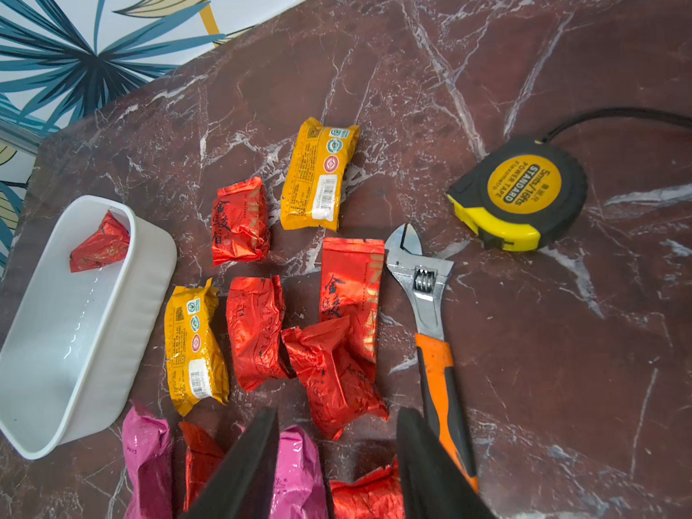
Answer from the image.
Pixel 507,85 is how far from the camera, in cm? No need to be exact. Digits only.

25

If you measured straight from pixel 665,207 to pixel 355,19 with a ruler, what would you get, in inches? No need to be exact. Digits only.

13

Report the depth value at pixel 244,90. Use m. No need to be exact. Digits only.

0.38

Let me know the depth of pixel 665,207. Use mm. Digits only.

198

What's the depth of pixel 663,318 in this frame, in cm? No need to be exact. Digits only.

19

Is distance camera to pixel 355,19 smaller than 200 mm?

no

